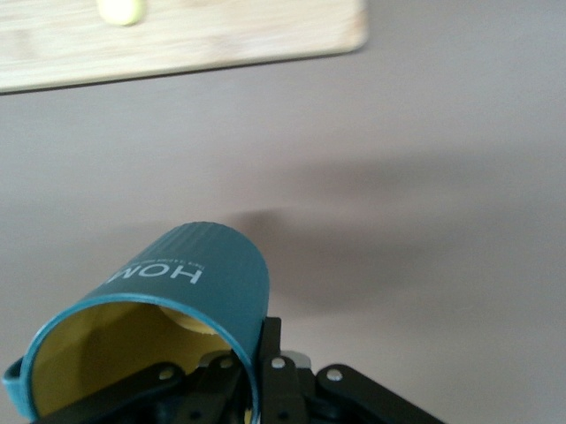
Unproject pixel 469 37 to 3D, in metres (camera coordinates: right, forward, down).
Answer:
(0.133, 0.246, -0.128)

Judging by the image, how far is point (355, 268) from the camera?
0.293 metres

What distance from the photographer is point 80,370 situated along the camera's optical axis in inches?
5.50

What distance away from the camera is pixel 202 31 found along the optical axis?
23.7 centimetres

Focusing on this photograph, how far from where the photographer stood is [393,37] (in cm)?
24.7

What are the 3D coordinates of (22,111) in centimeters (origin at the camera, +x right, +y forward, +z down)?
(-20.4, 26.3, -7.9)

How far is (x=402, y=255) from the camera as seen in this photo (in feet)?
0.948

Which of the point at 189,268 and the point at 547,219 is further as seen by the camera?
the point at 547,219

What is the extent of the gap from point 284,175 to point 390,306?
149mm

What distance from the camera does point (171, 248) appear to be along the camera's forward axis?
0.146m

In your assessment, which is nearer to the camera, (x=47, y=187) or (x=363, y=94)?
(x=363, y=94)

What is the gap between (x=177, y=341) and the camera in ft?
0.653

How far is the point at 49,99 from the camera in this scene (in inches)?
10.26

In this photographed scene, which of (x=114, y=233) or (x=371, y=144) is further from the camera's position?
(x=114, y=233)

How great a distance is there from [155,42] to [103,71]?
0.045 meters

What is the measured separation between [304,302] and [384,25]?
0.228m

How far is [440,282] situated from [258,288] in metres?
0.202
